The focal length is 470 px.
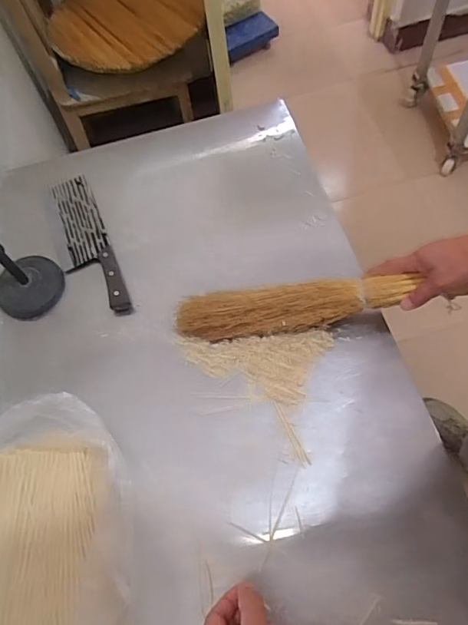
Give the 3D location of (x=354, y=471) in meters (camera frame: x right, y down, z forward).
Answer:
(0.160, 0.212, 0.627)

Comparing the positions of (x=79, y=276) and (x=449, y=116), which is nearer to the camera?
(x=79, y=276)

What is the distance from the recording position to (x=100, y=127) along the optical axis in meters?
1.939

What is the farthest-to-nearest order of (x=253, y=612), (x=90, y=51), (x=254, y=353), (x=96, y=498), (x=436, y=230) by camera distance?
1. (x=436, y=230)
2. (x=90, y=51)
3. (x=254, y=353)
4. (x=96, y=498)
5. (x=253, y=612)

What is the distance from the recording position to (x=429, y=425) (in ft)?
2.110

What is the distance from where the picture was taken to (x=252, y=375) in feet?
2.261

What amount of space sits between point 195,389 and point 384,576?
0.338 m

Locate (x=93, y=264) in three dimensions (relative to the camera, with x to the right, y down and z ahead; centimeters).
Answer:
(-23.9, -8.2, 79.9)

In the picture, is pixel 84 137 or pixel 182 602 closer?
pixel 182 602

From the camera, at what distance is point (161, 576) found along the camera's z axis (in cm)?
59.0

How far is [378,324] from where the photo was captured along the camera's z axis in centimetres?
72.8

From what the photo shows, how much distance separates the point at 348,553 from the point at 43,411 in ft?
1.401

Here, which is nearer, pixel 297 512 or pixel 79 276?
pixel 297 512

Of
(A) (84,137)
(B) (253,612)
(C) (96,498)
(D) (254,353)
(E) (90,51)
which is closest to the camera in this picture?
(B) (253,612)

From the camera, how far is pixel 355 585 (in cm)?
57.0

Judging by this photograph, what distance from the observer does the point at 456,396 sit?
140.5 centimetres

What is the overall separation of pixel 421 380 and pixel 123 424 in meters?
1.079

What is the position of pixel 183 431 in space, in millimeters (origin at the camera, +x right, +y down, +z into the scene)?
(-70, 166, 657)

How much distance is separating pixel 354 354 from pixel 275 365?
0.119m

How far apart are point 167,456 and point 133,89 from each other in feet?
4.124

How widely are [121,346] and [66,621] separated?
36.2cm

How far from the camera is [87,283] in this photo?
79.0 cm

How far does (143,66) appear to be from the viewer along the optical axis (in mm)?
1375
